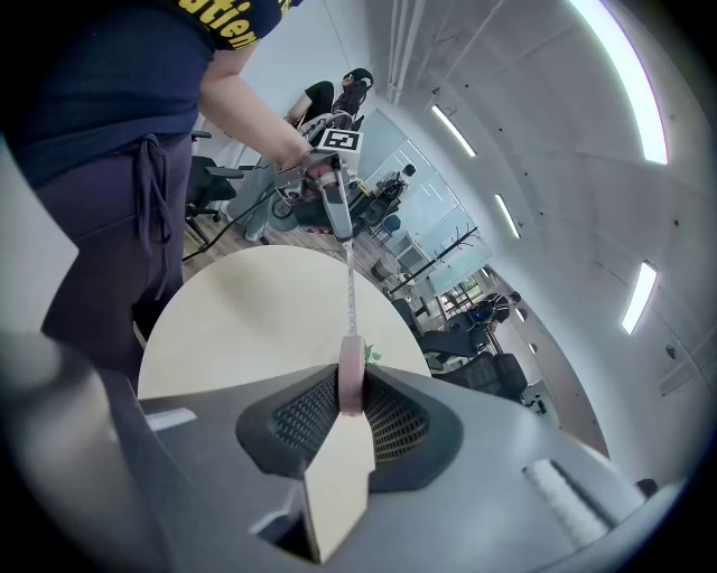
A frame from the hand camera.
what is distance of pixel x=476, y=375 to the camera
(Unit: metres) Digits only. 1.041
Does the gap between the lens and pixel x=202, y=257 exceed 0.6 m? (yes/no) Yes.
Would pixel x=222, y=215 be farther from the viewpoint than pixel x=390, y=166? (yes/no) No.
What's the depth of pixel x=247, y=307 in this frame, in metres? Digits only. 0.343
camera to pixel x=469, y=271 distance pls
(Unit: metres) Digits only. 4.690
